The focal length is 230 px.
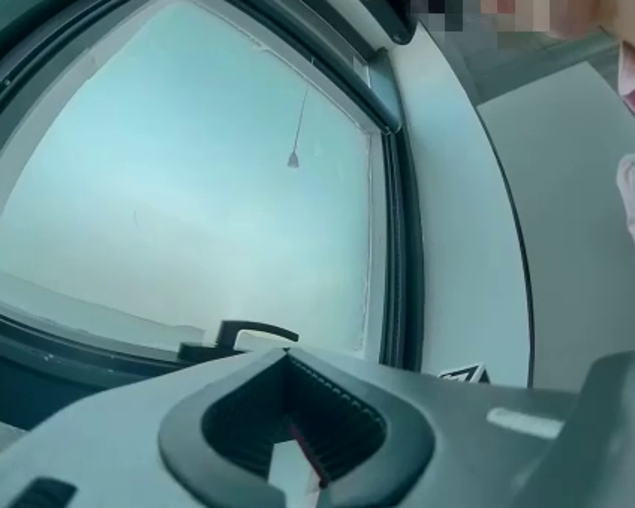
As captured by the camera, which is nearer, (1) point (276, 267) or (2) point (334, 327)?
(1) point (276, 267)

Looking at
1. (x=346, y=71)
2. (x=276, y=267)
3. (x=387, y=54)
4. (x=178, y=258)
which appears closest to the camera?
(x=178, y=258)

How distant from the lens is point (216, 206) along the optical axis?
33.1cm

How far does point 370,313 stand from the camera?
1.903 feet

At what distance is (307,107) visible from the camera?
53.9 centimetres

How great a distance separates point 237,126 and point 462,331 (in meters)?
0.68

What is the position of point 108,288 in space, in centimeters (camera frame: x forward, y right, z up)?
(20.8, -25.4, -4.7)

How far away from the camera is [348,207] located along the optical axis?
59.0 centimetres

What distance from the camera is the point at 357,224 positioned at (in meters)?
0.61

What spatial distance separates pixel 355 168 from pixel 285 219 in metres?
0.34

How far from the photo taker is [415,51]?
0.80 m

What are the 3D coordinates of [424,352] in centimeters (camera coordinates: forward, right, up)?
(54.5, 27.5, -25.0)

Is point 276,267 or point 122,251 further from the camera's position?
point 276,267

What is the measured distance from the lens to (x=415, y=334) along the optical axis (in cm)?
54.1

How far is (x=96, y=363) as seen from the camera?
147mm

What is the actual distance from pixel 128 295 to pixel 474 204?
0.77 meters

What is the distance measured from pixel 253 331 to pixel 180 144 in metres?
0.33

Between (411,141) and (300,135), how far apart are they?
1.453 ft

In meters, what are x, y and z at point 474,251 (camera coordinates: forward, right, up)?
(0.540, 0.401, 0.003)

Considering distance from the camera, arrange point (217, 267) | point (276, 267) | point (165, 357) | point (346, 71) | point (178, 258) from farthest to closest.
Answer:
point (346, 71) > point (276, 267) > point (217, 267) > point (178, 258) > point (165, 357)

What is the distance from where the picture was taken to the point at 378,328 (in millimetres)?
557

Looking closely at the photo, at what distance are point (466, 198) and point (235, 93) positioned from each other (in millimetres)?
635

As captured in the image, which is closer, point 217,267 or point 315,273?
point 217,267
